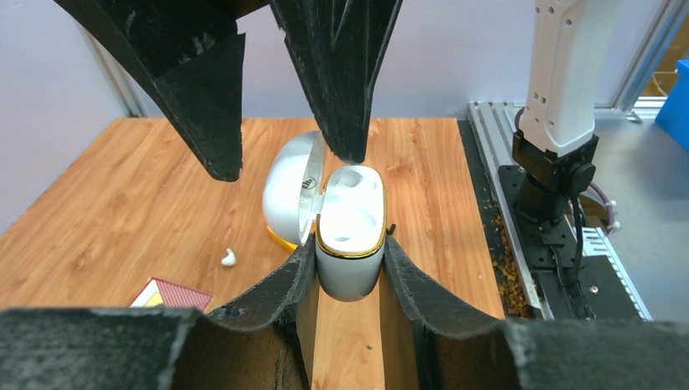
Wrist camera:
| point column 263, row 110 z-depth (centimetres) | 79 |
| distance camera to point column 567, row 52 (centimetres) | 31 |
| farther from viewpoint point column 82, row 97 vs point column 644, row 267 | point column 82, row 97 |
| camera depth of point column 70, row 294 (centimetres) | 47 |
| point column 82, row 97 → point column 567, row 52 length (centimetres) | 79 |
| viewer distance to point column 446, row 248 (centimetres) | 48 |
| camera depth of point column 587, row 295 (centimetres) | 42 |
